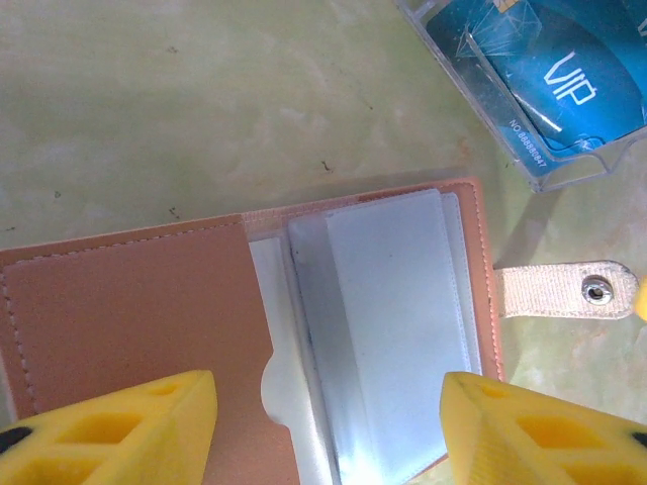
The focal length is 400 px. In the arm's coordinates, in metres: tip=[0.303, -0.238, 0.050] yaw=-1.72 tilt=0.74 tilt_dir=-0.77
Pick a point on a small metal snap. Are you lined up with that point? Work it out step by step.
Small metal snap: at (596, 288)
Going straight down, the gripper lands at: (275, 342)
Offset right in the image ~ 0.112 m
Offset up in the image ~ 0.017 m
Image right, in the arm's axes = (cos(yaw), sin(yaw)) = (cos(-1.72), sin(-1.72)) = (-0.149, -0.989)
Image up, in the arm's axes = (-sin(yaw), cos(yaw)) = (0.989, -0.149)
Move = offset right * image right + offset up * image up = 0.112 * (-0.149, -0.989) + 0.017 * (0.989, -0.149) = (0.000, -0.113) m
New position = tip + move = (0.303, -0.238) + (0.000, -0.113) = (0.303, -0.351) m
Distance to move = sqrt(0.000**2 + (-0.113)**2) = 0.113 m
Lined up (within 0.02 m)? 0.113 >= 0.02, so no
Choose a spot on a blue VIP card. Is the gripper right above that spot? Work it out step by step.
Blue VIP card: at (553, 70)
Going straight down, the gripper lands at: (275, 342)
Offset right in the image ~ 0.100 m
Offset up in the image ~ 0.101 m
Image right, in the arm's axes = (cos(yaw), sin(yaw)) = (cos(-1.72), sin(-1.72)) = (-0.149, -0.989)
Image up, in the arm's axes = (-sin(yaw), cos(yaw)) = (0.989, -0.149)
Move = offset right * image right + offset up * image up = 0.100 * (-0.149, -0.989) + 0.101 * (0.989, -0.149) = (0.085, -0.114) m
New position = tip + move = (0.303, -0.238) + (0.085, -0.114) = (0.388, -0.352) m
Distance to move = sqrt(0.085**2 + (-0.114)**2) = 0.142 m
Lined up (within 0.02 m)? 0.142 >= 0.02, so no
